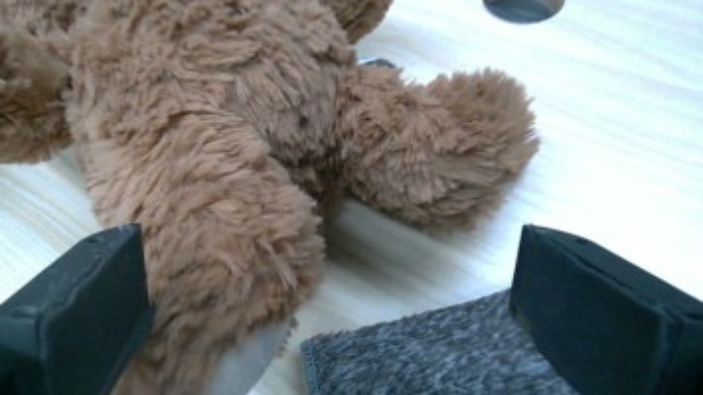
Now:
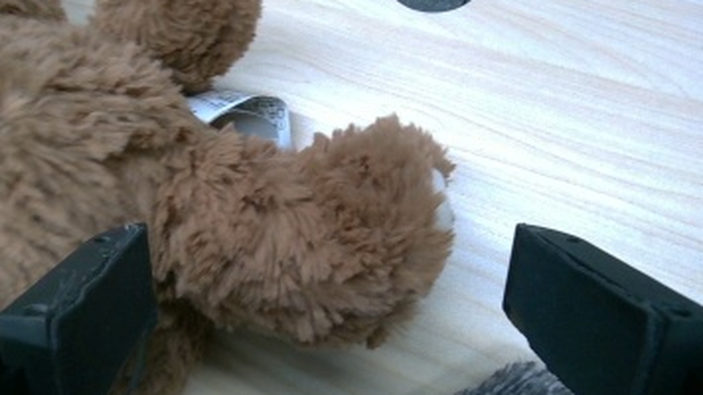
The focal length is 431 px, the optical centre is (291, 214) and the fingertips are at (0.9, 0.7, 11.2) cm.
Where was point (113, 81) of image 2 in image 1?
[314, 14]
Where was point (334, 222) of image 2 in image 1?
[459, 117]
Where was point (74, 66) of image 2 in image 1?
[292, 0]
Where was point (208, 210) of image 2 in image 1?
[371, 102]
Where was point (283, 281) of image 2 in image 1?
[418, 153]
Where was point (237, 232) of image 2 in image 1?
[393, 115]
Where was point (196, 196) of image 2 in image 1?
[364, 92]
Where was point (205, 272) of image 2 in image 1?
[368, 137]
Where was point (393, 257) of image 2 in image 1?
[499, 143]
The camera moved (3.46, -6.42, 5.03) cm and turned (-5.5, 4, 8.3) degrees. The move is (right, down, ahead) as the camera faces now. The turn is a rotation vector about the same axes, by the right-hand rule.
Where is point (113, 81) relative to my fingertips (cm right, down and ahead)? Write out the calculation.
In image 1: (314, 14)
Lens distortion: small
Corrected for the turn = (314, 14) rotated by (5.5, -4, -8.3) degrees = (251, -38)
Parallax in x = 251 - 113 = 138 px
Pixels from centre = 251 - 291 = -40 px
Depth = (focal length · move right - pixels from centre · move ahead) / parallax = (431 · 3.46 - (-40) · 5.03) / 138 = (1491.26 - (-201.2)) / 138 = 1692.46 / 138 = 12.3 cm
Right of the camera = (x - centre x) · depth / focal length = (113 - 291) · 12.3 / 431 = -5.1 cm
Down from the camera = (y - centre y) · depth / focal length = (81 - 214) · 12.3 / 431 = -3.8 cm
Offset = (right, down, depth) - fingertips = (-5.1, -3.8, 12.3) - (0.9, 0.7, 11.2) = (-6.0, -4.5, 1.1) cm
Between the fingers? no
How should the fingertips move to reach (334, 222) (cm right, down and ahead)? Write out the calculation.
In image 1: (459, 117)
Lens distortion: small
Corrected for the turn = (459, 117) rotated by (5.5, -4, -8.3) degrees = (411, 54)
Parallax in y = 54 - 222 = -168 px
Pixels from centre = 54 - 214 = -160 px
Depth = (focal length · move down - pixels from centre · move ahead) / parallax = (431 · (-6.42) - (-160) · 5.03) / (-168) = (-2767.02 - (-804.8)) / (-168) = -1962.22 / (-168) = 11.7 cm
Right of the camera = (x - centre x) · depth / focal length = (334 - 291) · 11.7 / 431 = 1.2 cm
Down from the camera = (y - centre y) · depth / focal length = (222 - 214) · 11.7 / 431 = 0.2 cm
Offset = (right, down, depth) - fingertips = (1.2, 0.2, 11.7) - (0.9, 0.7, 11.2) = (0.3, -0.5, 0.5) cm
Between the fingers? maybe
